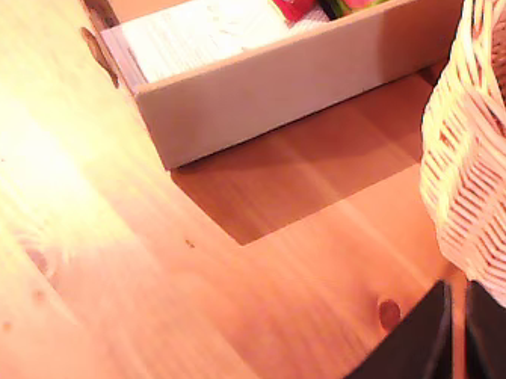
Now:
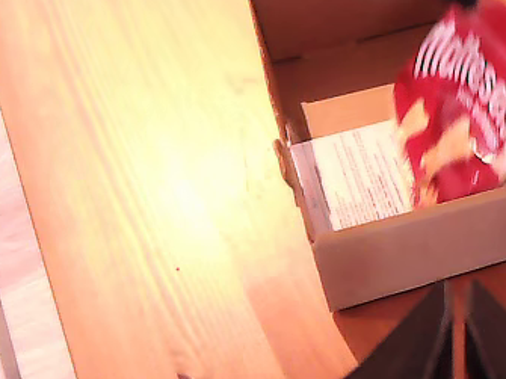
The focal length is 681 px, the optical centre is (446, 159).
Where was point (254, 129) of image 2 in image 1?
[57, 25]
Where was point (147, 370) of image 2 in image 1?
out of view
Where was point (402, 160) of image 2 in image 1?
[216, 32]
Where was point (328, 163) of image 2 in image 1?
[141, 45]
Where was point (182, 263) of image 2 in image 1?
[6, 155]
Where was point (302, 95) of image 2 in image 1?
out of view
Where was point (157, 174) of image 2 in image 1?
out of view
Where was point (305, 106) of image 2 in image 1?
out of view
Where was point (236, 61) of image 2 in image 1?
out of view
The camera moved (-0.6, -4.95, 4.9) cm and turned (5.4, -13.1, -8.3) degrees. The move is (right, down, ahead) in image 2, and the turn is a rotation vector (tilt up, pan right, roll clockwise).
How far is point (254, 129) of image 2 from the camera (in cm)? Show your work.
Match in image 1: (57, 25)
Lens distortion: small
Without the rotation = (57, 25) rotated by (-5.4, 13.1, 8.3) degrees = (262, 62)
Shift in y = 62 - 129 = -67 px
Pixels from centre = 62 - 159 = -97 px
Depth = (focal length · move down - pixels from centre · move ahead) / shift = (681 · (-4.95) - (-97) · 4.9) / (-67) = (-3370.95 - (-475.3)) / (-67) = -2895.65 / (-67) = 43.2 cm
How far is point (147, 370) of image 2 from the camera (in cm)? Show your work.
Match in image 1: out of view, so can't triangulate
Estimated depth ≈ 33.6 cm
